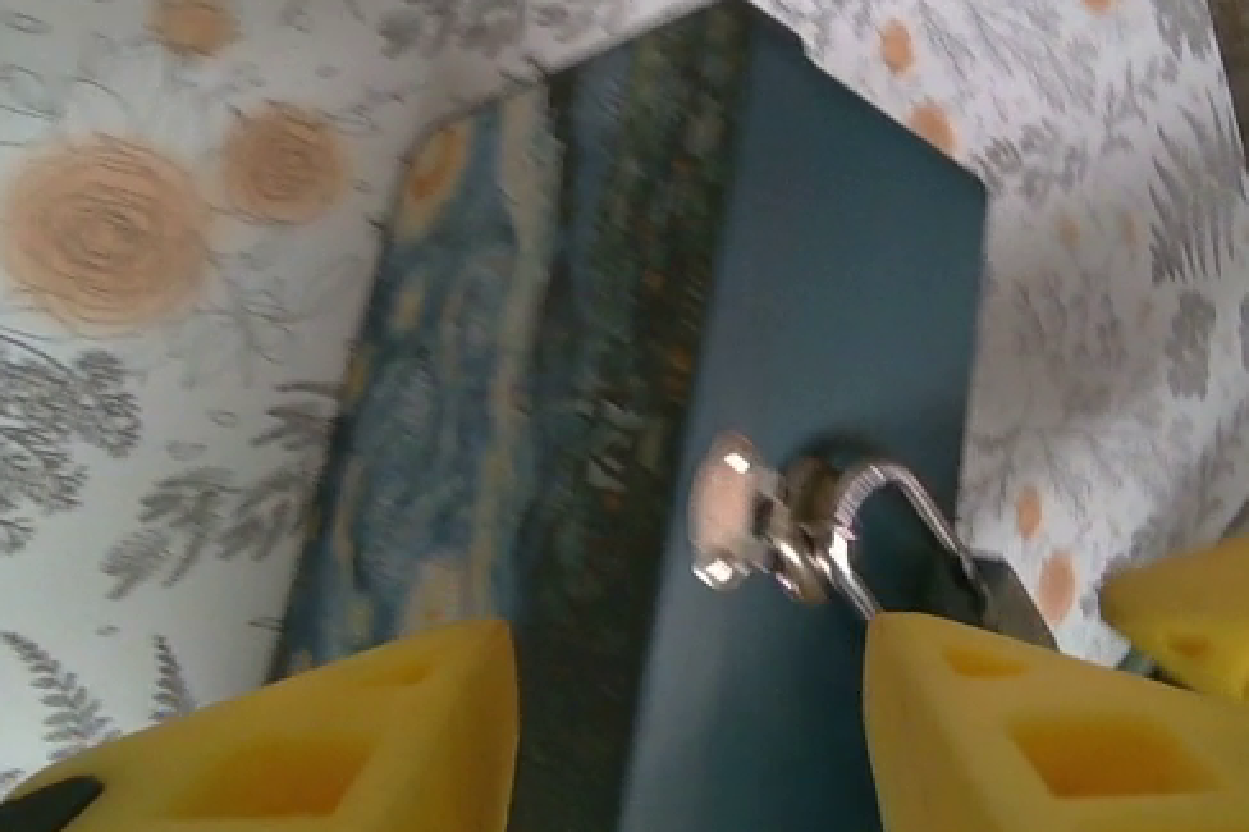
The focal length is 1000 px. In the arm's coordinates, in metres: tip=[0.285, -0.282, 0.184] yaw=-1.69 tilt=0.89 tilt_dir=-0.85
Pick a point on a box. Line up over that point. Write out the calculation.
Box: at (825, 344)
Where the gripper would land: (213, 547)
Error right in the picture ≈ 0.062 m
Error up in the picture ≈ 0.038 m
Picture right, in the arm's axes = (cos(yaw), sin(yaw)) = (cos(-1.69), sin(-1.69)) = (-0.119, -0.993)
Picture up, in the arm's axes = (-sin(yaw), cos(yaw)) = (0.993, -0.119)
Move = error right * picture right + error up * picture up = 0.062 * (-0.119, -0.993) + 0.038 * (0.993, -0.119) = (0.030, -0.066) m
New position = tip + move = (0.285, -0.282) + (0.030, -0.066) = (0.315, -0.348) m
Length of the move = sqrt(0.030^2 + (-0.066)^2) = 0.072 m
Lined up before moving (within 0.02 m)? 0.072 >= 0.02, so no
